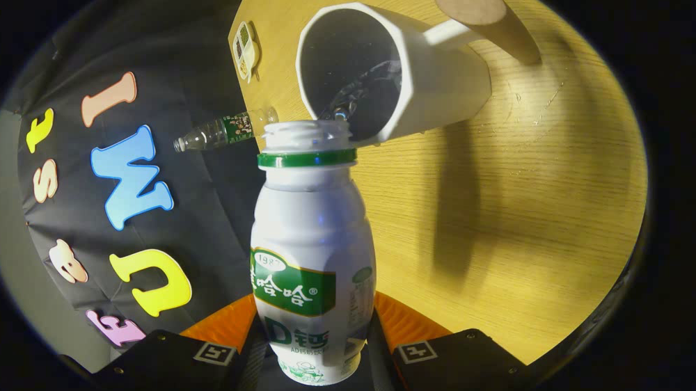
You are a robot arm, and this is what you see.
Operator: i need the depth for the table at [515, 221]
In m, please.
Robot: 0.122 meters.
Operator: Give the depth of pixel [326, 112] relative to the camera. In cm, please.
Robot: 9.9 centimeters.
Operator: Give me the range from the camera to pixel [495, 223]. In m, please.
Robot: 0.138 meters.
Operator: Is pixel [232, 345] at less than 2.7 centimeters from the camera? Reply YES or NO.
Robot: NO.
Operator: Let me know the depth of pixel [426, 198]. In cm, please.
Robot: 19.3 centimeters.
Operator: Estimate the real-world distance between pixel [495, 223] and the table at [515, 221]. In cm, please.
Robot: 1.8 centimeters.
